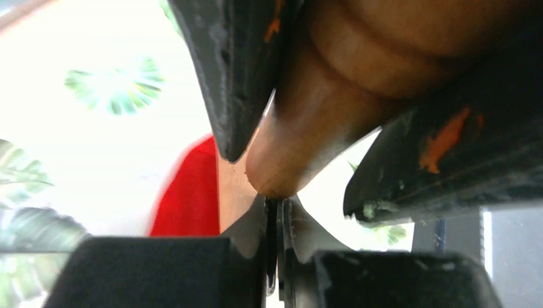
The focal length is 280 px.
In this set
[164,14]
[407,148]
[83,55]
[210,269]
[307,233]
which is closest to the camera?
[210,269]

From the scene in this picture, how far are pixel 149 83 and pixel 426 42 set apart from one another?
0.749ft

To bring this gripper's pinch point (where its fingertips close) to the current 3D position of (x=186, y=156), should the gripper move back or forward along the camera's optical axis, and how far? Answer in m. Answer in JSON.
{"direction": "forward", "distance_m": 0.062}

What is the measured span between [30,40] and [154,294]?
266 millimetres

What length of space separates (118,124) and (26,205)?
2.91 inches

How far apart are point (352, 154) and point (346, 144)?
0.715 feet

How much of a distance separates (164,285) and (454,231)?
32.7 centimetres

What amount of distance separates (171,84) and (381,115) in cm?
21.6

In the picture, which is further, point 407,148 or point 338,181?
point 338,181

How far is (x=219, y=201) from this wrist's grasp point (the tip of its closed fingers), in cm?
6.4

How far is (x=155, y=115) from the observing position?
0.707ft

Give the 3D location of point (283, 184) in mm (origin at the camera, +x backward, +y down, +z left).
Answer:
(-90, 10, -2)

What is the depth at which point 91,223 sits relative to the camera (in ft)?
0.57

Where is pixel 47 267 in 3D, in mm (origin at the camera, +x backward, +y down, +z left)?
(-159, 66, 133)

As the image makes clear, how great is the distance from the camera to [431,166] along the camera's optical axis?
0.04 metres

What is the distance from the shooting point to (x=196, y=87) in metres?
0.24

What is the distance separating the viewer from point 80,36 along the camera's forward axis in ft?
0.72

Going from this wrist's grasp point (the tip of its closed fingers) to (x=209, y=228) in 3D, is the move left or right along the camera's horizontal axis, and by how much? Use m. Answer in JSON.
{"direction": "left", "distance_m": 0.048}

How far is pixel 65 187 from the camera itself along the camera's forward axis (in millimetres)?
177

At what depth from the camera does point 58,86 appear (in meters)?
0.20

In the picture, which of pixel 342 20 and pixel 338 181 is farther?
pixel 338 181

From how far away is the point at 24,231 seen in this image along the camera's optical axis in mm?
162

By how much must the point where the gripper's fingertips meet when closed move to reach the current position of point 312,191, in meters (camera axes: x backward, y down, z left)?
(-0.093, 0.013, -0.032)

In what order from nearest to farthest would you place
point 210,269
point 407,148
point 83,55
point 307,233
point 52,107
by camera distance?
1. point 210,269
2. point 407,148
3. point 307,233
4. point 52,107
5. point 83,55

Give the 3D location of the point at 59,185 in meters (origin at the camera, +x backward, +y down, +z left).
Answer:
(-0.176, 0.020, 0.139)

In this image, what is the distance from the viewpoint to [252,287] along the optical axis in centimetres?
3.6

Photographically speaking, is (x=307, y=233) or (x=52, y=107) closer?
(x=307, y=233)
